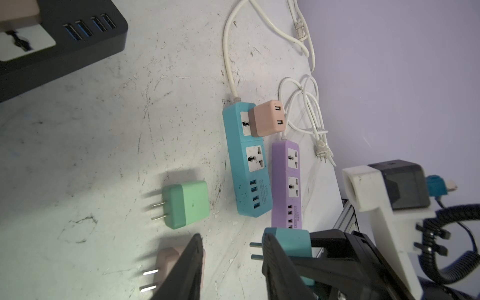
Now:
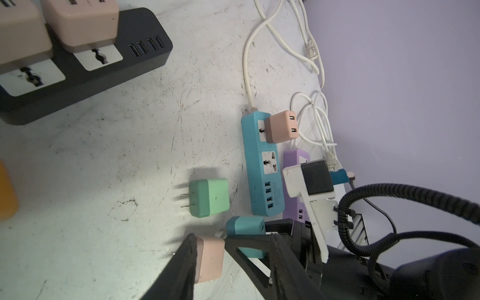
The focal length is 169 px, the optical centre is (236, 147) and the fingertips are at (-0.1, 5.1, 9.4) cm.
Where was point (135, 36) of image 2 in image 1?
[71, 13]
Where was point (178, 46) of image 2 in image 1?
[141, 27]
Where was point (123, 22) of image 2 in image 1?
out of view
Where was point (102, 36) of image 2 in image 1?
[19, 13]
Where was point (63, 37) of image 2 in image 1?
out of view
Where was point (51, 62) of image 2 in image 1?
out of view
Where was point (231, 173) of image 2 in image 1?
[212, 172]
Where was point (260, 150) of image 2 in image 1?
[244, 146]
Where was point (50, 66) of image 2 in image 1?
out of view
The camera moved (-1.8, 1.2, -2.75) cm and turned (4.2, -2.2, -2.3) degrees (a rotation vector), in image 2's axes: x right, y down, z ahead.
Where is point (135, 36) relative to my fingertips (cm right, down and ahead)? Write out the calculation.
Match in image 1: (71, 13)
Lens distortion: small
Corrected for the turn = (71, 13) rotated by (-4.2, 2.2, 2.3) degrees = (96, 30)
Disparity in x = 96 - 135 = -39 px
Pixels from centre = 96 - 236 = -140 px
Depth = (focal length · move right - pixels from centre · move ahead) / disparity = (169 · (-1.8) - (-140) · (-2.75)) / (-39) = (-304.2 - 385) / (-39) = -689.2 / (-39) = 17.7 cm
Right of the camera ≈ -10.6 cm
Down from the camera ≈ -10.9 cm
From the fingertips = (right, down, depth) - fingertips = (-10.6, -10.9, 17.7) - (-0.1, 5.1, 9.4) = (-10.5, -16.0, 8.3) cm
Between the fingers? no
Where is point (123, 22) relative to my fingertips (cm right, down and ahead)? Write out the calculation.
Match in image 1: out of view, so can't triangulate
Depth by eye ≈ 17.3 cm
Right of the camera ≈ -11.6 cm
Down from the camera ≈ -12.0 cm
From the fingertips = (right, down, depth) - fingertips = (-11.6, -12.0, 17.3) - (-0.1, 5.1, 9.4) = (-11.5, -17.1, 7.9) cm
Between the fingers? no
